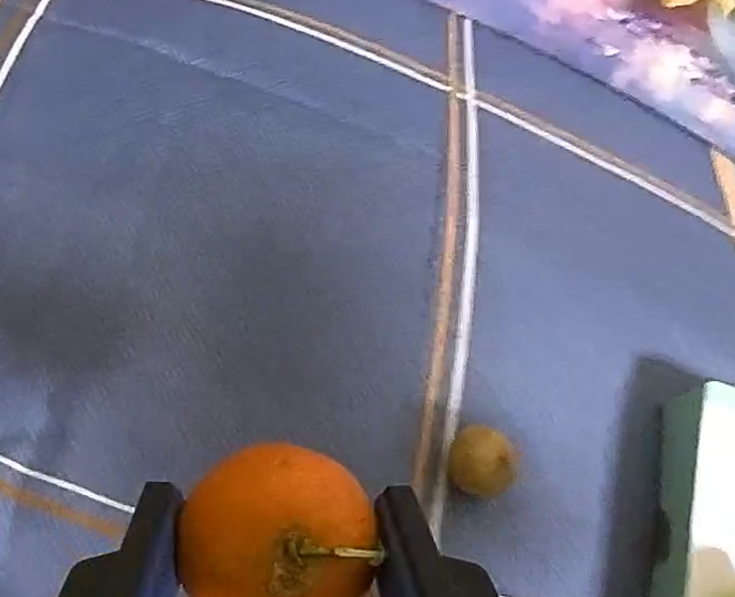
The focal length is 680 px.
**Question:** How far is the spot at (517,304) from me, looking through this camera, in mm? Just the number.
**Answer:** 276

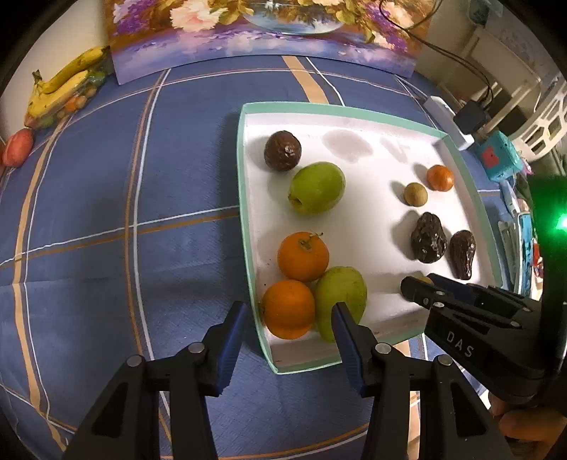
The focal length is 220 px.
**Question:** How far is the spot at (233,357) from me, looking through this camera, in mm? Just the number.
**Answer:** 87

